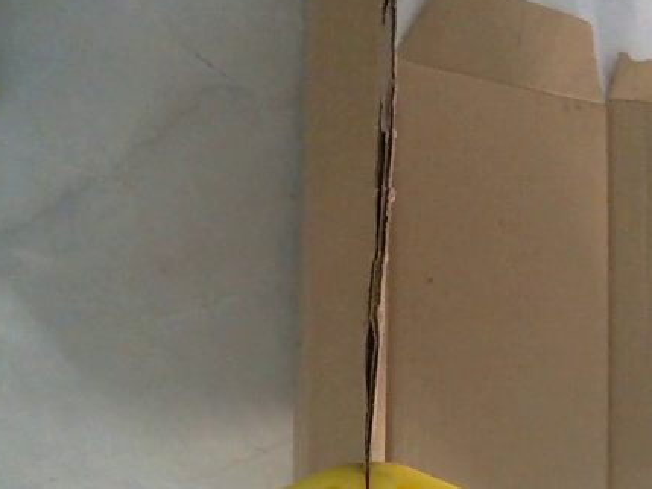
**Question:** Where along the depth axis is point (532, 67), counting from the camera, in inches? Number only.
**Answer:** 13.6

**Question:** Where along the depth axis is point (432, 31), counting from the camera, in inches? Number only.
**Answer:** 12.7

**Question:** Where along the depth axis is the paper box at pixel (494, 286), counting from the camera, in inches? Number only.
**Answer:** 12.5

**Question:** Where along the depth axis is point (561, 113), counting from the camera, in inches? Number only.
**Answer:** 13.7

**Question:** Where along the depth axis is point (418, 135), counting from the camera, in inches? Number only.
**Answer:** 12.2

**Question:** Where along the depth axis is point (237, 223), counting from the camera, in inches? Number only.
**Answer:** 11.6

